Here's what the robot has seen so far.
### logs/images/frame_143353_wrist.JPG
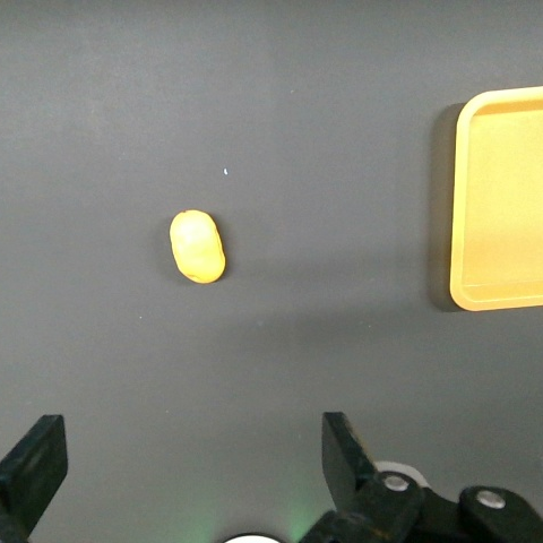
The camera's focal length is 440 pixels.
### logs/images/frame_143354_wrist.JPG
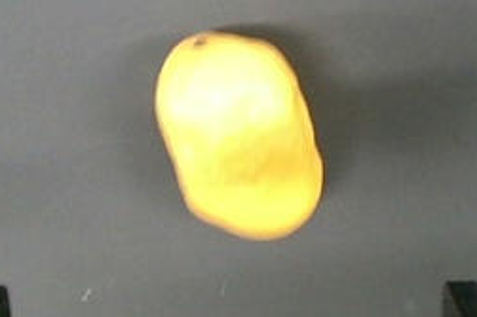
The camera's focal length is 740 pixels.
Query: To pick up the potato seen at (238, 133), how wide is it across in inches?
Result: 2.2 inches.
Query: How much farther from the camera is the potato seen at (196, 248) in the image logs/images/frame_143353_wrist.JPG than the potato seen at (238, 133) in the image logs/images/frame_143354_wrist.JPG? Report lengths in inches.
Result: 9.4 inches.
